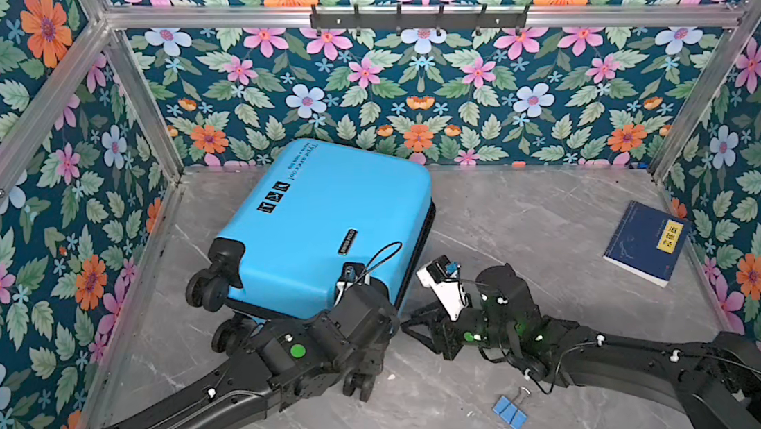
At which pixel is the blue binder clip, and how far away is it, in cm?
(511, 411), 84.7 cm
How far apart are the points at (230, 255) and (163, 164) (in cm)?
53.6
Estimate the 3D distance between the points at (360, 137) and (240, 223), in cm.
42.9
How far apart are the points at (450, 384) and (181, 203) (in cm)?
73.5
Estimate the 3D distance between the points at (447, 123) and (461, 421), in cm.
63.6
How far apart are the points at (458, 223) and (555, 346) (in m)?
0.497
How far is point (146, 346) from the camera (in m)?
0.943
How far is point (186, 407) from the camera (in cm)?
45.9
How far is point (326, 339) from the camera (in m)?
0.578
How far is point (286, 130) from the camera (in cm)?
117.2
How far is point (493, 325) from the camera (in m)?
0.729
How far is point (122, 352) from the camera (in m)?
0.958
